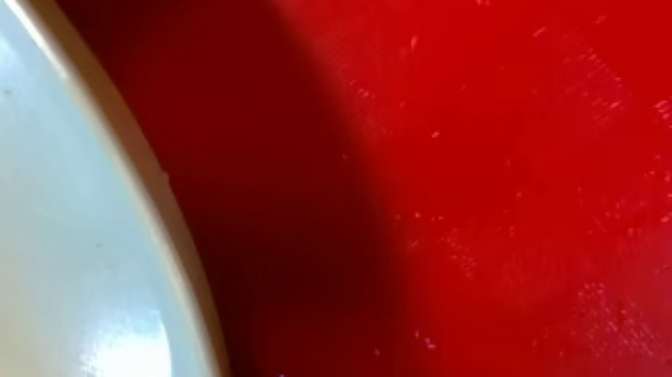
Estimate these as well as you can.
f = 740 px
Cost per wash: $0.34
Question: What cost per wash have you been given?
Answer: $0.34

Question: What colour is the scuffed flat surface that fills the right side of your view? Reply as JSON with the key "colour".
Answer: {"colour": "red"}

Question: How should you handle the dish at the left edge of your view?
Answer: Grip it gently by the rim and keep it level, since it may be breakable.

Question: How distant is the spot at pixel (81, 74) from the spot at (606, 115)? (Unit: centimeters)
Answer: about 5.5 centimeters

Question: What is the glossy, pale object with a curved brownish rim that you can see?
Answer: A dish, such as a bowl or plate

